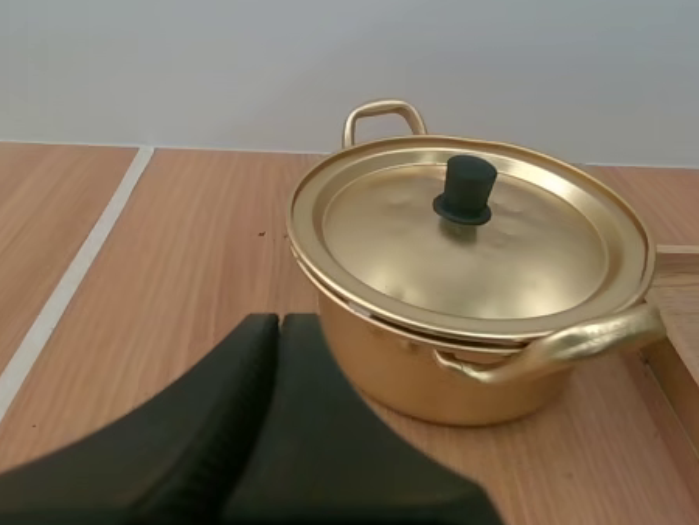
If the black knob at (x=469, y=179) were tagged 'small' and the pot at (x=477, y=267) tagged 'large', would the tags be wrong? no
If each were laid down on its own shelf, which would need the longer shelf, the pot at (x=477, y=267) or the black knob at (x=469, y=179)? the pot
